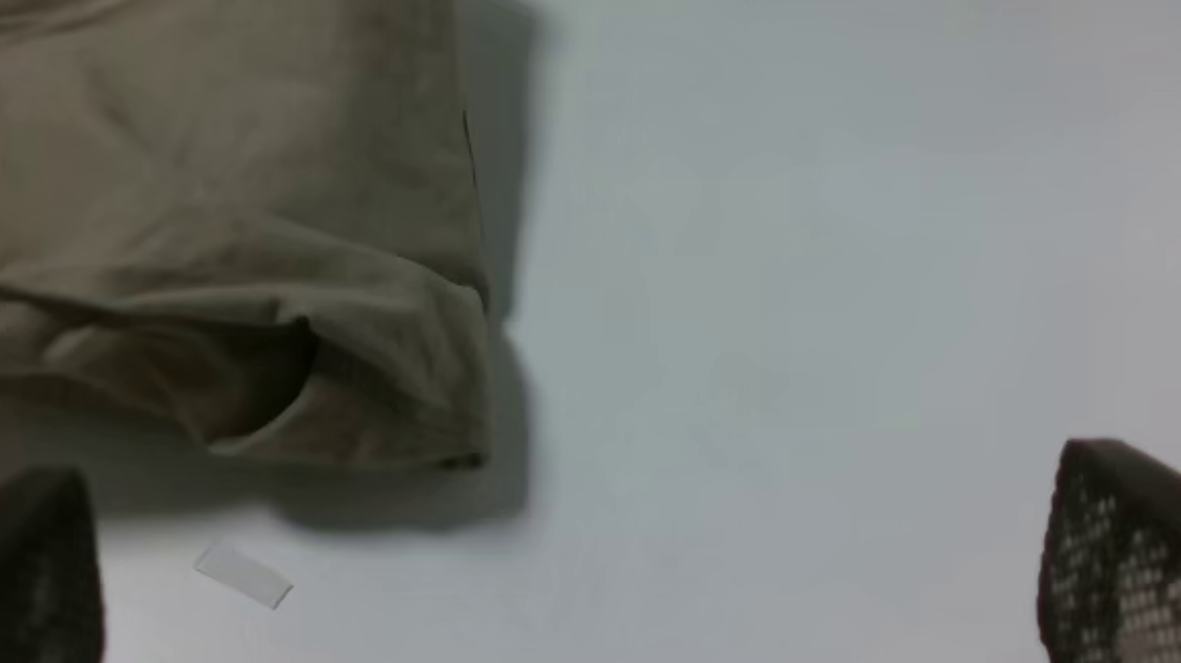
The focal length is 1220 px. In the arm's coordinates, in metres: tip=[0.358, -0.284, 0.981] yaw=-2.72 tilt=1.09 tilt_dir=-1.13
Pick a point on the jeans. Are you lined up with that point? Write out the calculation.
Jeans: at (184, 125)
Spot straight below the gripper: below the image
Gap right in the image ≈ -0.116 m
Gap up in the image ≈ 0.222 m
Image right, in the arm's axes = (cos(yaw), sin(yaw)) = (cos(-2.72), sin(-2.72)) = (-0.912, -0.409)
Image up, in the arm's axes = (-sin(yaw), cos(yaw)) = (0.409, -0.912)
Move = gap right · image right + gap up · image up = -0.116 · (-0.912, -0.409) + 0.222 · (0.409, -0.912) = (0.197, -0.155) m
Target = tip + move = (0.358, -0.284) + (0.197, -0.155) = (0.555, -0.439) m
Length of the move = √(0.197² + (-0.155)²) = 0.251 m
Lined up (within 0.02 m)? 0.251 ≥ 0.02, so no
